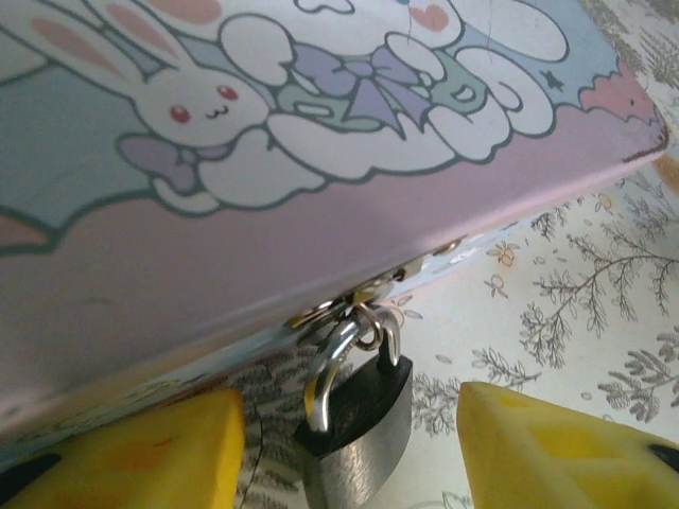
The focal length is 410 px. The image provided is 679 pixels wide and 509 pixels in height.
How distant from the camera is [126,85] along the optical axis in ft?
0.168

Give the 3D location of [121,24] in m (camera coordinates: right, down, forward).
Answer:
(-0.029, -0.030, 0.054)

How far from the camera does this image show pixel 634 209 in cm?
23.0

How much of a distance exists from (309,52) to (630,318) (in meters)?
0.190

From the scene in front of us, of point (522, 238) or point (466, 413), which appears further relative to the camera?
point (522, 238)

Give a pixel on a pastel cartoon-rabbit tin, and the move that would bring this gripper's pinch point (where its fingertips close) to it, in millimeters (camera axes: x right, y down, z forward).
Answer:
(319, 212), offset (-5, -40, -40)

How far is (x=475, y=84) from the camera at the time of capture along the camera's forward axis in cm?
7.3

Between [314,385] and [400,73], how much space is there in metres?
0.062

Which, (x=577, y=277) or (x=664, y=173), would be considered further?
(x=664, y=173)

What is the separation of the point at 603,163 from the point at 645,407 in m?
0.135

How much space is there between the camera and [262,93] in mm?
57

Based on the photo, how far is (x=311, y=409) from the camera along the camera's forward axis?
8.5 cm

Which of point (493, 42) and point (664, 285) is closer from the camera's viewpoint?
point (493, 42)

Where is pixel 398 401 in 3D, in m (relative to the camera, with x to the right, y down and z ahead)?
(0.013, 0.034, 0.095)

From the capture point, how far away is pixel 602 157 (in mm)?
78

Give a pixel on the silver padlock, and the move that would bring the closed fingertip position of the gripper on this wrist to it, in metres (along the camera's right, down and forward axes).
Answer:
[355, 429], offset (0.001, 0.003, -0.006)

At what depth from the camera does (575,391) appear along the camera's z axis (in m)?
0.151

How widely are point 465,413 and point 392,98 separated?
0.210 feet

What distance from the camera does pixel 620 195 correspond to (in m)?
0.229
